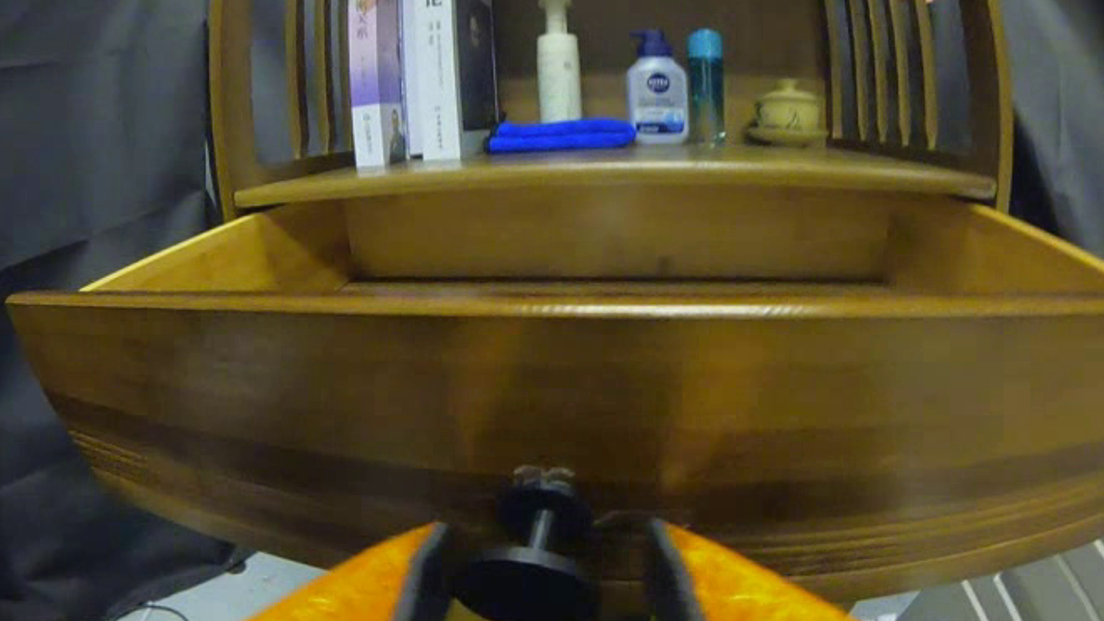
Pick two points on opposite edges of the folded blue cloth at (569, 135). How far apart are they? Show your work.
True size ~ 14.0 cm
Endpoints: (486, 140), (637, 131)
Size in the image = sqrt((637 - 486)**2 + (140 - 131)**2) = 151 px
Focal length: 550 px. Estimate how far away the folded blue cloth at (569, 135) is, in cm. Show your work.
Distance from the camera = focal length * true size / size in the image = 550 * 14.0 / 151 = 51.0 cm
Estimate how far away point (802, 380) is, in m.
0.130
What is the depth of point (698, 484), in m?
0.148
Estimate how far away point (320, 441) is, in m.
0.162
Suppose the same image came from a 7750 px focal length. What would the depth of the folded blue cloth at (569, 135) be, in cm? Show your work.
Distance from the camera = focal length * true size / size in the image = 7750 * 14.0 / 151 = 718.5 cm
